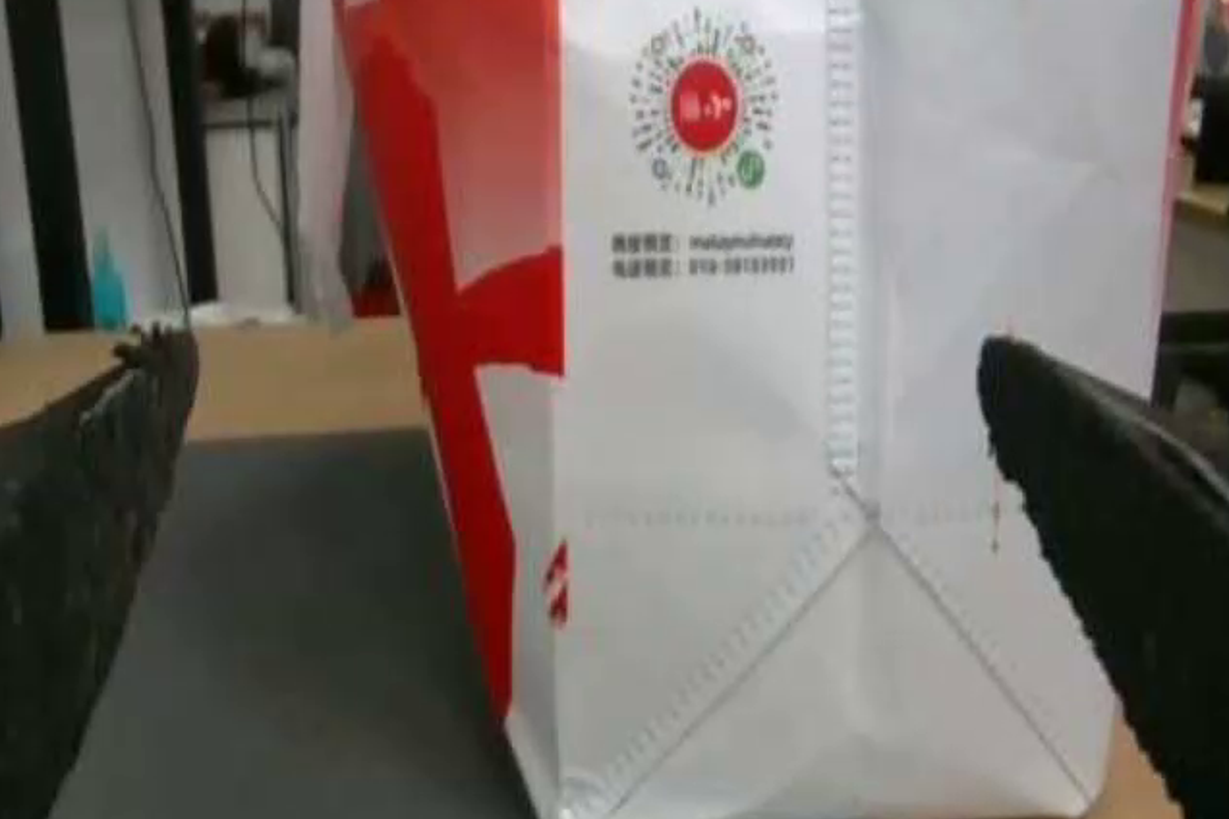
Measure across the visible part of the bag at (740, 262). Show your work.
Physical span ~ 30.8 cm
Edge pixels: (306, 267), (1162, 259)
Span in the image = sqrt((1162 - 306)**2 + (267 - 259)**2) = 856 px
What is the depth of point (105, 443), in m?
0.097
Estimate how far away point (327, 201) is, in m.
0.368
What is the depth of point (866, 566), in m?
0.312
